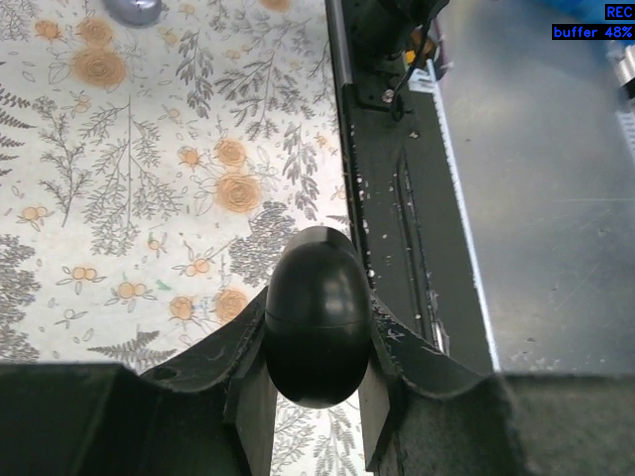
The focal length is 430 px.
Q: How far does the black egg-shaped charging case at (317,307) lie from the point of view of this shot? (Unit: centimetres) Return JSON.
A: {"estimate_cm": 9.1}
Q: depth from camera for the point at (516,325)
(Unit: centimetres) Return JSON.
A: {"estimate_cm": 44.1}
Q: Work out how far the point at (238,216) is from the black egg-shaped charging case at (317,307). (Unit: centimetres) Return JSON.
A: {"estimate_cm": 30.6}
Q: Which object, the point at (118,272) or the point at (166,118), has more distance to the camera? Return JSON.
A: {"estimate": "point at (166,118)"}
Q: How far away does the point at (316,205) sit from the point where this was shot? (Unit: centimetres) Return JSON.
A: {"estimate_cm": 41.7}
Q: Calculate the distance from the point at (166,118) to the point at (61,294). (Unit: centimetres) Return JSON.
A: {"estimate_cm": 18.0}
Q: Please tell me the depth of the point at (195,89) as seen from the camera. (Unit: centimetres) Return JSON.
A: {"estimate_cm": 42.0}
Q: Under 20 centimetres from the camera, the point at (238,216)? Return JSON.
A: {"estimate": false}
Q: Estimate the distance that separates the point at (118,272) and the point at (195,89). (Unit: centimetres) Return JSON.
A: {"estimate_cm": 19.5}
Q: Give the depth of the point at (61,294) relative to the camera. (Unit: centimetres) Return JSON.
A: {"estimate_cm": 31.8}
